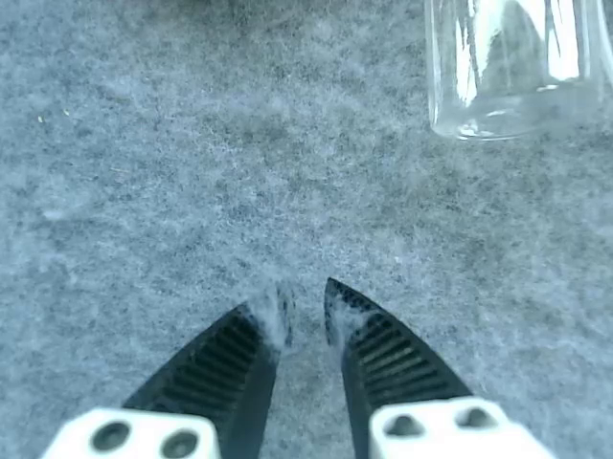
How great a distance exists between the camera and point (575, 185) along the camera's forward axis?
134 mm

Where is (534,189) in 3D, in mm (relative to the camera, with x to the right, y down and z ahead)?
(71, -12, 134)

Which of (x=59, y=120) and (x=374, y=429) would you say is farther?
(x=59, y=120)

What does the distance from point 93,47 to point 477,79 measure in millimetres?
122

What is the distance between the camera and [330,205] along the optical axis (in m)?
0.135

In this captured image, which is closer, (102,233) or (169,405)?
(169,405)

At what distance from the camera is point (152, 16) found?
139 mm

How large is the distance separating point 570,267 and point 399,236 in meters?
0.053

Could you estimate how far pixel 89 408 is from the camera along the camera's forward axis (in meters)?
0.133

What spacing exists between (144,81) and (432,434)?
12.7cm

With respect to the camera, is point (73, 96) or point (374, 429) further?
point (73, 96)

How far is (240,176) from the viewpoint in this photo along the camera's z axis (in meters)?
0.136

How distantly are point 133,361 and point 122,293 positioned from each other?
0.071ft

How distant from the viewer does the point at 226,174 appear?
0.446ft

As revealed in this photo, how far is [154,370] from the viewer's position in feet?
0.439

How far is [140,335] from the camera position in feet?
0.440

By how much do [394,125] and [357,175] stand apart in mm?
19

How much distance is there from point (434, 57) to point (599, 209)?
6.9cm

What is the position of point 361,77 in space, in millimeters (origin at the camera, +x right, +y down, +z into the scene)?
(17, -48, 136)

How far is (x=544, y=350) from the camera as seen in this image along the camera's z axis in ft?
0.432

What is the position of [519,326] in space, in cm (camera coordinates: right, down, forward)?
(6.5, 3.0, 13.2)
